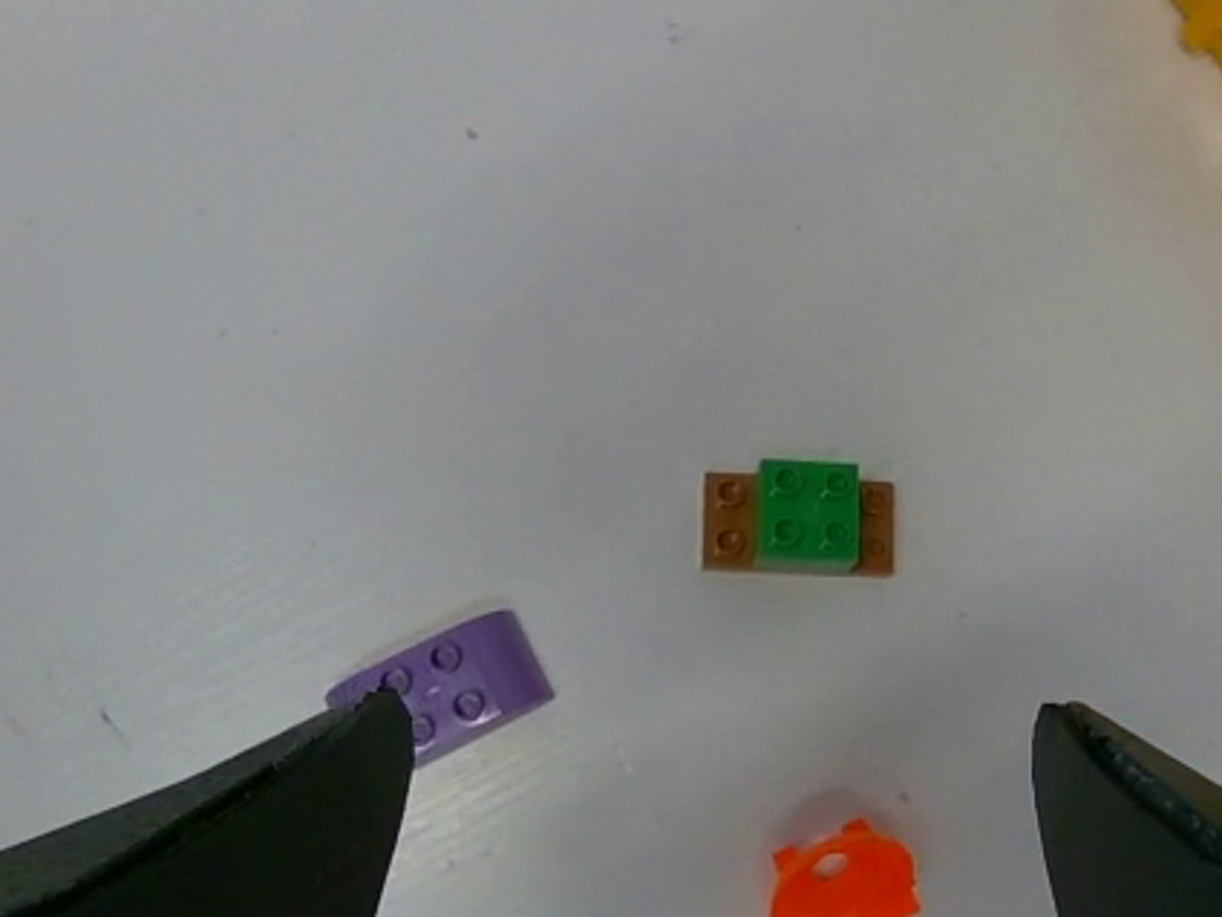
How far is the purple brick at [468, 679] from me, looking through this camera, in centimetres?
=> 33.9
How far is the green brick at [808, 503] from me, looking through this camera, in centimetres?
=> 35.1
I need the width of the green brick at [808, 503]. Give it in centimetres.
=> 3.1
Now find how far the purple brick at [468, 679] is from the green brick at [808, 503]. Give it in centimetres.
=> 11.6
